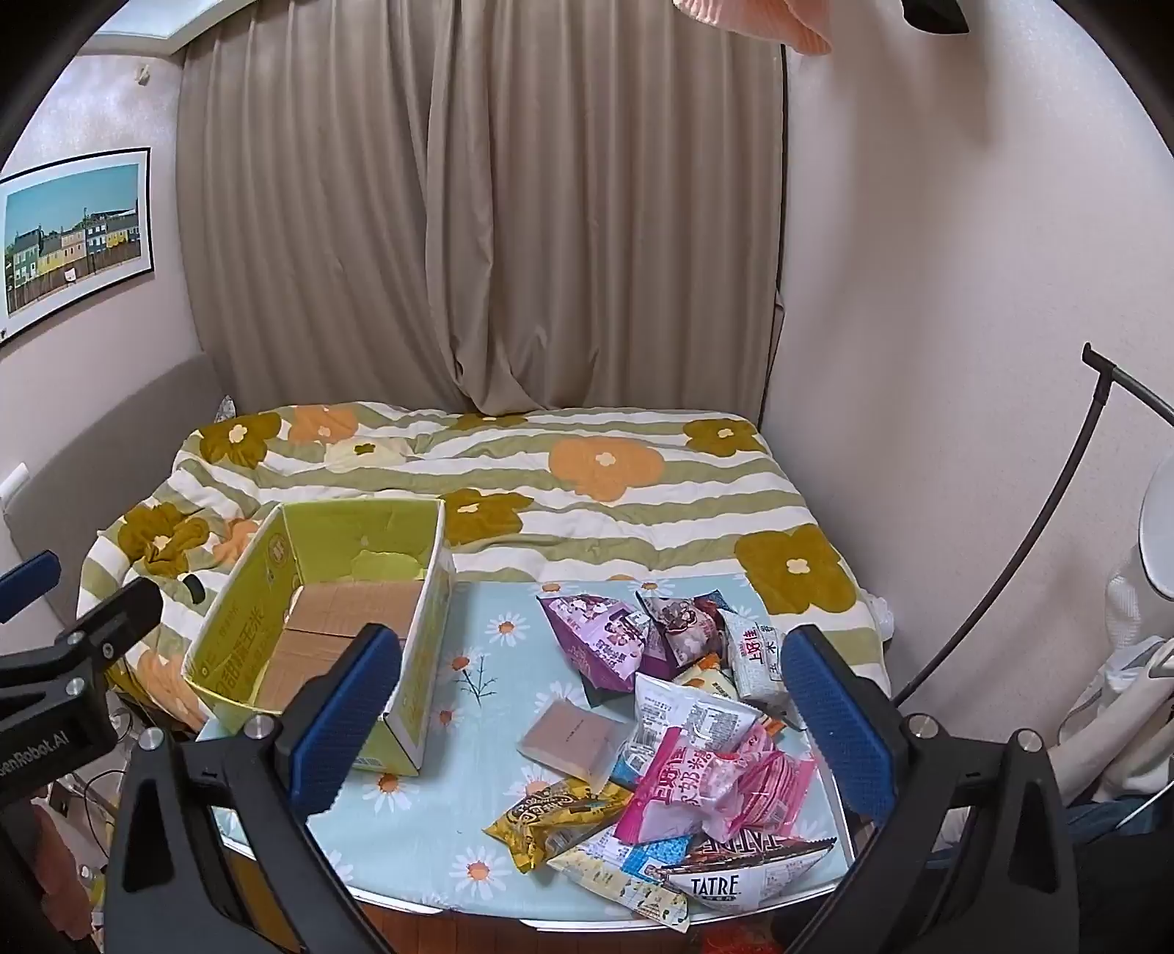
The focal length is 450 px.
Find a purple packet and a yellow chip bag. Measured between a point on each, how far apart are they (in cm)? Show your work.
Purple packet: pixel (596, 630), depth ≈ 41.5 cm
Yellow chip bag: pixel (552, 820), depth ≈ 27.3 cm
Difference across the image ≈ 11.9 cm
Depth difference = 41.5 − 27.3 = 14.2 cm
Total distance = √(difference across the image² + depth difference²) = √(11.9² + 14.2²) = 18.5 cm
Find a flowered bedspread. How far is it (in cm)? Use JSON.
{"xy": [552, 494], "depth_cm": 102.7}
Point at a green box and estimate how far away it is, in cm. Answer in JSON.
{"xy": [368, 538], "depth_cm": 55.5}
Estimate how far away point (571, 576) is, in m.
0.838
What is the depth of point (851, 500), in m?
1.016
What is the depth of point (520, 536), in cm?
90.3
